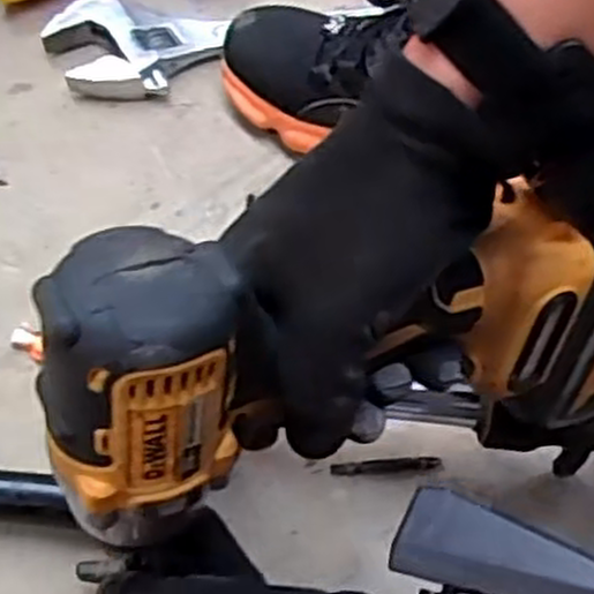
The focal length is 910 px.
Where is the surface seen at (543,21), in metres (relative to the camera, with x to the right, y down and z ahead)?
(0.070, -0.078, 0.259)

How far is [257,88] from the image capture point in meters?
0.646

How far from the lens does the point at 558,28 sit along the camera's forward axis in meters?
0.259

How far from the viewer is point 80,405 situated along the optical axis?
0.895 ft

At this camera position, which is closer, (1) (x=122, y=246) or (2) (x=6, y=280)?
(1) (x=122, y=246)

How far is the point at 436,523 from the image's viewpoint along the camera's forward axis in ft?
0.925

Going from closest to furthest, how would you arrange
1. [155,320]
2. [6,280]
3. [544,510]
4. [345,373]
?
[155,320]
[345,373]
[544,510]
[6,280]

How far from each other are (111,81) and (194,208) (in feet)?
0.422

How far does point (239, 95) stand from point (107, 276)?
41.8 centimetres

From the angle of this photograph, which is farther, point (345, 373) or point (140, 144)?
point (140, 144)

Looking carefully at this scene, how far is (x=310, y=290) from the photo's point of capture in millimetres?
286

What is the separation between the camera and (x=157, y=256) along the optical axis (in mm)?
272

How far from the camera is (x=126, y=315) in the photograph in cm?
25.8

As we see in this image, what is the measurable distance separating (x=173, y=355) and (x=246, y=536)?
25.7cm

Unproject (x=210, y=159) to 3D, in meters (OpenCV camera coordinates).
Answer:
(-0.061, -0.097, 0.652)

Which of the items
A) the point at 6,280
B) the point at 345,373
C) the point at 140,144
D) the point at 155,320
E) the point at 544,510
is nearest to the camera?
the point at 155,320

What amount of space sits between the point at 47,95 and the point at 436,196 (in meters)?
0.481

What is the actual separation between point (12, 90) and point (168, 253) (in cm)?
48.3

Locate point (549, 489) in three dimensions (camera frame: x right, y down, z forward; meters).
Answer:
(0.142, 0.109, 0.510)

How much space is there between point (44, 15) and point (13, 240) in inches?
8.18

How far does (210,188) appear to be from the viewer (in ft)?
2.076

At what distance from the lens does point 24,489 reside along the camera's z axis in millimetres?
480
